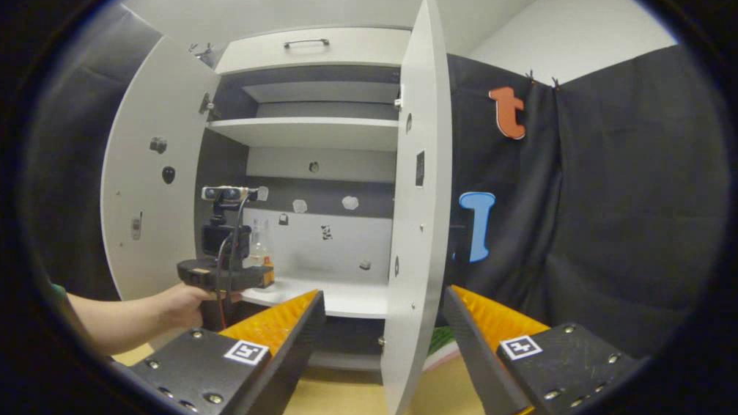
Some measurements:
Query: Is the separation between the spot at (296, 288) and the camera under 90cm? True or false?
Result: True.
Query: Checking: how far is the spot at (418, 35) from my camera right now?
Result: From where the picture was taken, the spot at (418, 35) is about 24.9cm away.
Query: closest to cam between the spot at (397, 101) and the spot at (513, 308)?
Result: Comparing how far the spot at (397, 101) and the spot at (513, 308) are from the camera, the nearer is the spot at (397, 101).
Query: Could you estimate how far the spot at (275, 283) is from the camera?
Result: The z-distance from the camera to the spot at (275, 283) is 57.1cm.
